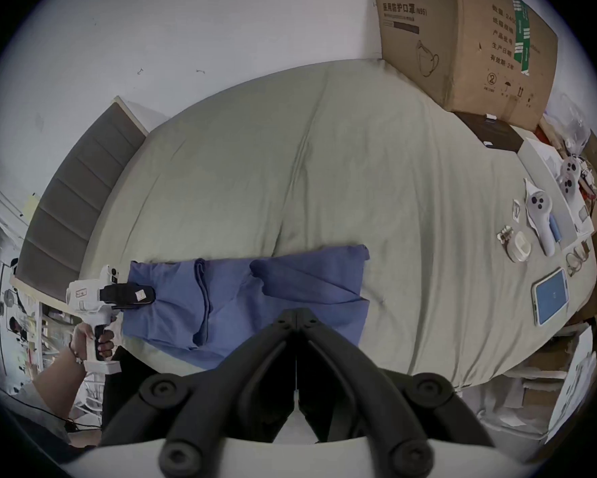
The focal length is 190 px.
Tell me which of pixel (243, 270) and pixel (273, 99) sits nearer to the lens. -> pixel (243, 270)
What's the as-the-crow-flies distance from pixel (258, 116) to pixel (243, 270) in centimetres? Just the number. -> 46.1
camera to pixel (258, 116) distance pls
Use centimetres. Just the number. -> 48.6
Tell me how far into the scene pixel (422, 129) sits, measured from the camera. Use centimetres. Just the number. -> 33.0
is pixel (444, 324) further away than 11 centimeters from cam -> Yes
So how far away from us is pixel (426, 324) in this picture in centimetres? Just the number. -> 19.4
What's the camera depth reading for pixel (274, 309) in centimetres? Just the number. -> 24.4
